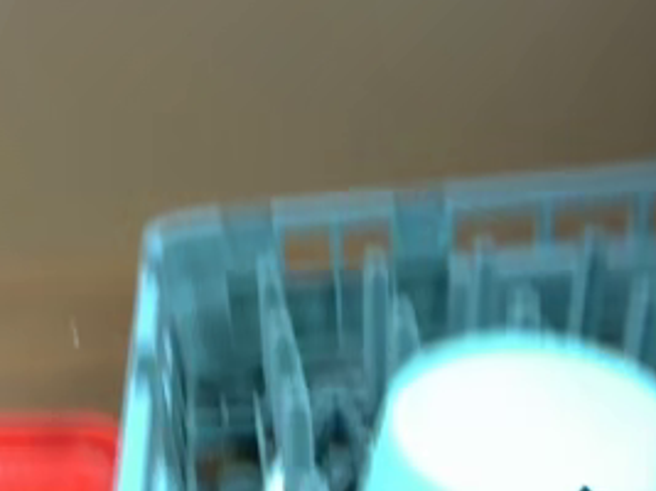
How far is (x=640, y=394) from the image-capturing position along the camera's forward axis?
11.31 inches

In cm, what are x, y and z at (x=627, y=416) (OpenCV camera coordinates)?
(9.4, 5.5, 27.7)

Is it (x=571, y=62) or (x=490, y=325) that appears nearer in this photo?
(x=490, y=325)

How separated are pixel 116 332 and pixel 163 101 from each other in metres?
0.180

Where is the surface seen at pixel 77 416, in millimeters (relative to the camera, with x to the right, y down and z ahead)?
(-143, 97, 437)

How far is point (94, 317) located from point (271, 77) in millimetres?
216

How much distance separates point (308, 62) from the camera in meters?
0.580

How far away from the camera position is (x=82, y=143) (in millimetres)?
599

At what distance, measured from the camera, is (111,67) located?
0.576m

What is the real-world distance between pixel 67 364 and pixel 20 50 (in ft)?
0.807

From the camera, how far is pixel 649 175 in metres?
0.463

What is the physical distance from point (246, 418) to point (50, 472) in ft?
0.344

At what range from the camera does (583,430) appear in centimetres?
27.1

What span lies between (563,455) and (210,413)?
0.202 meters

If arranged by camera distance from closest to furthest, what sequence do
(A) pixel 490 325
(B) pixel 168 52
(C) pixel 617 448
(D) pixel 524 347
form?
(C) pixel 617 448
(D) pixel 524 347
(A) pixel 490 325
(B) pixel 168 52

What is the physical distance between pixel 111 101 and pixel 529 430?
1.387 ft

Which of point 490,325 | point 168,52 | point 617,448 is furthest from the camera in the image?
point 168,52

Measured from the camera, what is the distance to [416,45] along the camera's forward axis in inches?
22.78

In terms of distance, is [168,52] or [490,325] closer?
[490,325]

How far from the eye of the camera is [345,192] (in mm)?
621

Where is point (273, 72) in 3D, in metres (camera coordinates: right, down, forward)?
(-0.041, -0.126, 0.582)

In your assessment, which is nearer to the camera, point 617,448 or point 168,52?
point 617,448

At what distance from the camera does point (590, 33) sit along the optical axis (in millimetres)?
580
